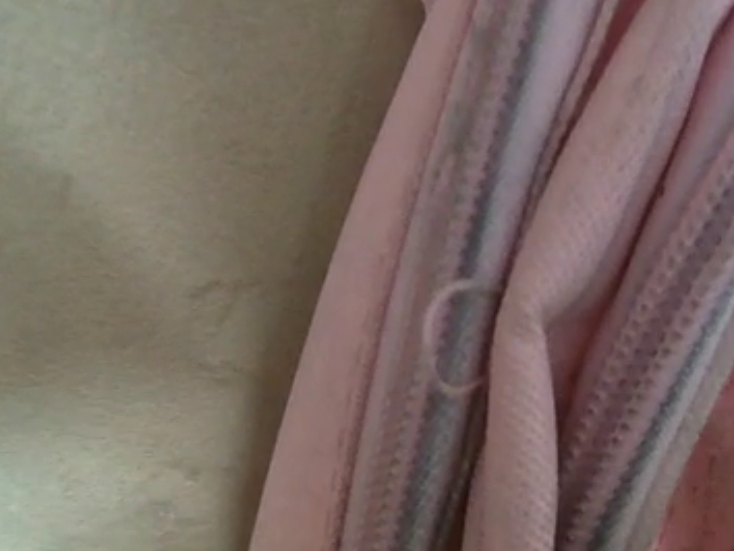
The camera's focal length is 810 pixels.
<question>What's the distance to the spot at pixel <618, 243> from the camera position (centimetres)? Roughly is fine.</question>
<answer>The depth is 8 cm.</answer>
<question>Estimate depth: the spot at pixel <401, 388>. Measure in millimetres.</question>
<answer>It's 88 mm away.</answer>
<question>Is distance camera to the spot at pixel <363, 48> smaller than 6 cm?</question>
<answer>no</answer>
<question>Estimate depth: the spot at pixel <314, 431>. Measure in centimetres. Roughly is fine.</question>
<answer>Around 10 cm.</answer>
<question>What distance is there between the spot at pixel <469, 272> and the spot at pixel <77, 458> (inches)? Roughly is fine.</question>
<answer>I'd say 3 in.</answer>
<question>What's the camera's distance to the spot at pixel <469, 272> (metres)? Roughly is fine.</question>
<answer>0.08 m from the camera.</answer>
